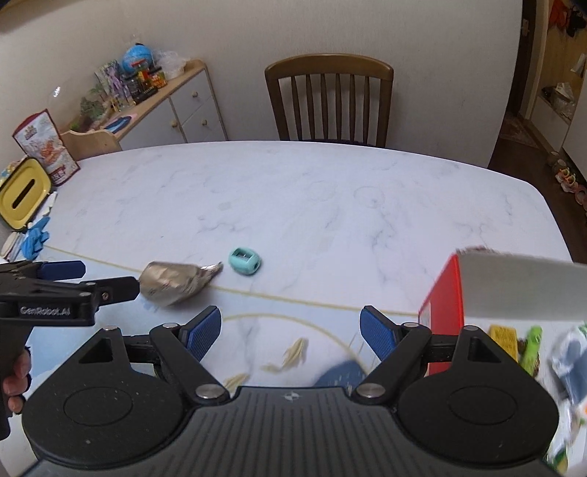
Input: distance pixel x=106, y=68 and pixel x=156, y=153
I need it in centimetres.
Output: 69.5 cm
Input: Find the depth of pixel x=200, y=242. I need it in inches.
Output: 14.4 in
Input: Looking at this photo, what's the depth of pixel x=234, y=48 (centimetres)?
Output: 88.4 cm
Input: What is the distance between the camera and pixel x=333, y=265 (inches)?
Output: 12.5 in
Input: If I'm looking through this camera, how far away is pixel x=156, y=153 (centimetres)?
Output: 54.6 cm
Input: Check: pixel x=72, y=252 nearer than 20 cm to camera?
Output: no
